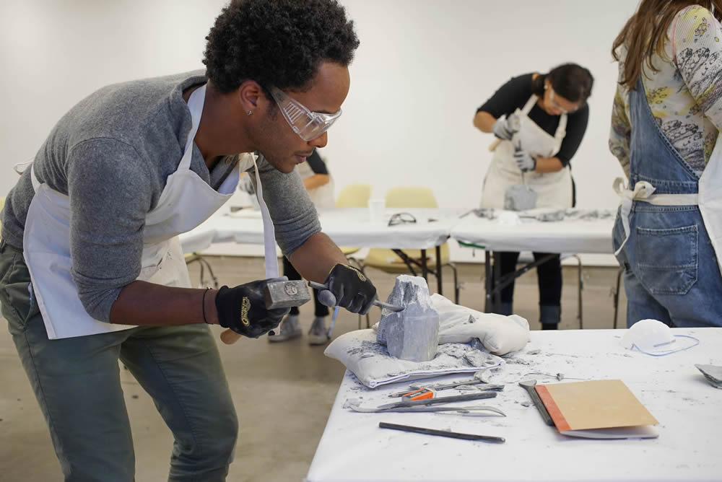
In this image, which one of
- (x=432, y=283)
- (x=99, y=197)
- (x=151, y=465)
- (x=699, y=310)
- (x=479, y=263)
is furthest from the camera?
(x=479, y=263)

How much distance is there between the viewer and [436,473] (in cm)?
96

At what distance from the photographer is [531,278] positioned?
5.39 m

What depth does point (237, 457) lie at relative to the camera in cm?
252

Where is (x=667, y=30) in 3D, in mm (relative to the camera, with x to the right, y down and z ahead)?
(844, -580, 1694)

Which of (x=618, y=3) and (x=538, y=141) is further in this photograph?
(x=618, y=3)

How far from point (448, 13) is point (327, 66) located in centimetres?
449

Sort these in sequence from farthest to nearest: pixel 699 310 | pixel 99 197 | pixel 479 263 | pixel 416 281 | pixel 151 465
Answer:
1. pixel 479 263
2. pixel 151 465
3. pixel 699 310
4. pixel 416 281
5. pixel 99 197

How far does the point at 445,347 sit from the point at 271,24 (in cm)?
81

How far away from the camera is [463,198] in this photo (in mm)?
5566

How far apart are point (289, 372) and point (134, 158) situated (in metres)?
2.40

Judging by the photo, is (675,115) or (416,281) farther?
(675,115)

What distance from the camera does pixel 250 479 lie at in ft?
7.71

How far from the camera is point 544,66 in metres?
5.18

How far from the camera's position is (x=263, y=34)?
45.3 inches

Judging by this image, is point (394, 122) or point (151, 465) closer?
point (151, 465)

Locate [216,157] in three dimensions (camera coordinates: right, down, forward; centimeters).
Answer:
(-33, -19, 140)

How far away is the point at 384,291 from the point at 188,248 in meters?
2.16

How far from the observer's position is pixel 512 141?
145 inches

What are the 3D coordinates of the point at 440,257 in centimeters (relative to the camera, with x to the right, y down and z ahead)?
(46, 9, 354)

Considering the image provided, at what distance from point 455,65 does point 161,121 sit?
14.8ft

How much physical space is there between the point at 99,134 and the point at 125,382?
2.48m

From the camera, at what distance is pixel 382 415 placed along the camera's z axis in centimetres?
115
